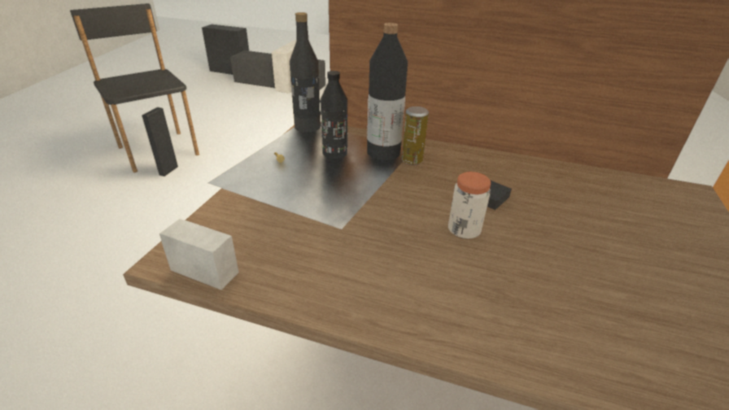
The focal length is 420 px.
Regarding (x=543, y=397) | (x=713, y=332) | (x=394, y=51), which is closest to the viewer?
(x=543, y=397)

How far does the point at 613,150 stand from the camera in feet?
4.191

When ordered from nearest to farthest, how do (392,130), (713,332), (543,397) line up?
(543,397)
(713,332)
(392,130)

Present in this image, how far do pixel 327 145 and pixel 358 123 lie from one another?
1.585 ft

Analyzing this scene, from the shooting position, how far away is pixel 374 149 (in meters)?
1.055

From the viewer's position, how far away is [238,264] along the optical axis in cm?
74.2

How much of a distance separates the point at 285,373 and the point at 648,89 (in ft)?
4.703

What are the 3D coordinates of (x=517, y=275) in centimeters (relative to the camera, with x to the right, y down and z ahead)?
(26.5, 12.2, 73.8)

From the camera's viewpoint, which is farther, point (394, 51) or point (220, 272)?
point (394, 51)

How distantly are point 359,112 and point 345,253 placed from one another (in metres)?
0.817

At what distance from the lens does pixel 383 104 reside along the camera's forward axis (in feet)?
3.216

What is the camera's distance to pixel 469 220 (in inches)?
30.87

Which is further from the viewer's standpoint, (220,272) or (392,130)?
(392,130)

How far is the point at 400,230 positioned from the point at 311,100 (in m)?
0.496

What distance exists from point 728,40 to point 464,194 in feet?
2.851

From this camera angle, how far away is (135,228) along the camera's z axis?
7.000ft

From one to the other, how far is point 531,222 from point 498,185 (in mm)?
112

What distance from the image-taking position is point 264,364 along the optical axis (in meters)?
1.523

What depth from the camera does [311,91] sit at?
1.122 meters

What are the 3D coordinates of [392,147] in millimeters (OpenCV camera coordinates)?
(69, -142, 1048)

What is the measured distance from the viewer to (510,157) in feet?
3.585

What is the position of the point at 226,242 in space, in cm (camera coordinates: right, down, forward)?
(-21.9, 6.0, 67.2)

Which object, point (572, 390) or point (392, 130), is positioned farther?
point (392, 130)
